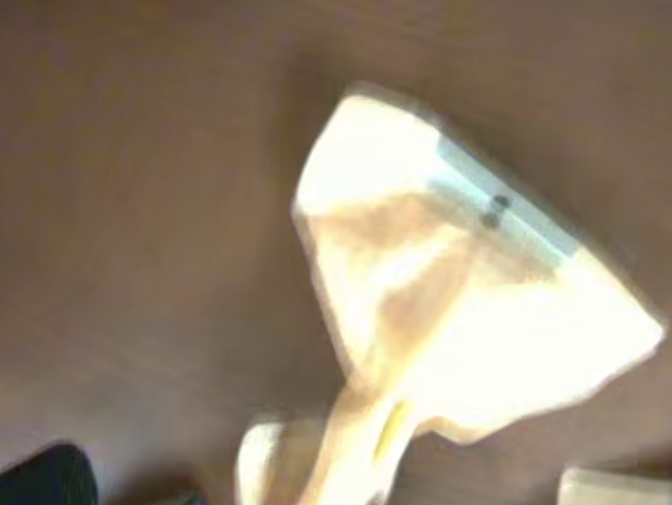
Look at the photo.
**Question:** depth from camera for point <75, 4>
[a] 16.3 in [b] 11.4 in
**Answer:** b

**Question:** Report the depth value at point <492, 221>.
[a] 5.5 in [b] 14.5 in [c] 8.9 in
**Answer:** c

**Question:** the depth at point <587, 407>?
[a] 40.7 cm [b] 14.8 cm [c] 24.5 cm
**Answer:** c

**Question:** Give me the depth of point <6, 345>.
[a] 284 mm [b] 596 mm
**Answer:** a

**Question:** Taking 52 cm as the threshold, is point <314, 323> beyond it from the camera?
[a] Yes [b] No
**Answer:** b

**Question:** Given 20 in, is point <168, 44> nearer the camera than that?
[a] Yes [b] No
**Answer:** a

